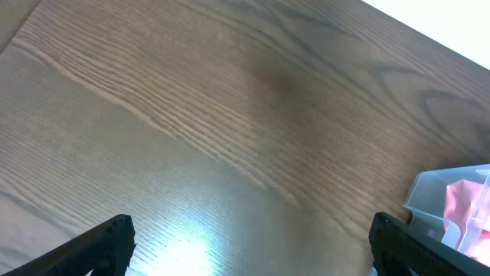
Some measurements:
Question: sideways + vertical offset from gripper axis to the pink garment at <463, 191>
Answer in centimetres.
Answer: 28.8 cm right; 13.3 cm down

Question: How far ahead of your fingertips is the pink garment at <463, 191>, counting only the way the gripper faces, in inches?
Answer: 7.5 in

